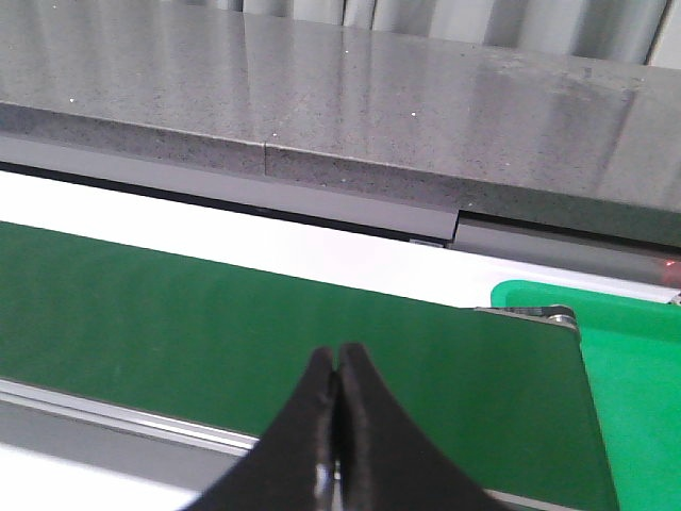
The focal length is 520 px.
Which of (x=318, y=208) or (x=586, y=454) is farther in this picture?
(x=318, y=208)

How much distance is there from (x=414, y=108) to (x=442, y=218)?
7.67 inches

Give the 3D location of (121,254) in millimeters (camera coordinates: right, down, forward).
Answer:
(-176, 10, 431)

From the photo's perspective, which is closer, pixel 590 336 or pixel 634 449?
pixel 634 449

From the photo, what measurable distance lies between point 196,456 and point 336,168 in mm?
331

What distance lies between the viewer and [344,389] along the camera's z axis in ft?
0.300

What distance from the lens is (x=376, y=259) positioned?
56.8 centimetres

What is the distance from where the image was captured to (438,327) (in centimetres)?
38.9

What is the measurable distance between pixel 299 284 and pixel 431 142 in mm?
283

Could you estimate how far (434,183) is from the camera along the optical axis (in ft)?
1.811

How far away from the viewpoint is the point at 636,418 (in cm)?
41.8

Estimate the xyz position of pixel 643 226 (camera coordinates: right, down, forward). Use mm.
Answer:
(307, -17, 531)

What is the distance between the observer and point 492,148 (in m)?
0.613

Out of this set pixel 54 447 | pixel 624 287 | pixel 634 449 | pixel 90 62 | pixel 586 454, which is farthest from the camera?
pixel 90 62

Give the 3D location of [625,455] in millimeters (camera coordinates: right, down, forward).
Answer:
(213, 156, 390)

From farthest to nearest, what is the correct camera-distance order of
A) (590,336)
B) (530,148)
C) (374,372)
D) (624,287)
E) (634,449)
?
1. (530,148)
2. (624,287)
3. (590,336)
4. (634,449)
5. (374,372)

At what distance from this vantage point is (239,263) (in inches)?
21.39

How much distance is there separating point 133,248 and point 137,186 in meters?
0.222

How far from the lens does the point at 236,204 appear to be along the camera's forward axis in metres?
0.626

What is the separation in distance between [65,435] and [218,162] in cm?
32.5

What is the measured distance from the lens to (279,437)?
7.8 cm

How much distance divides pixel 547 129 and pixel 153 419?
0.584 meters
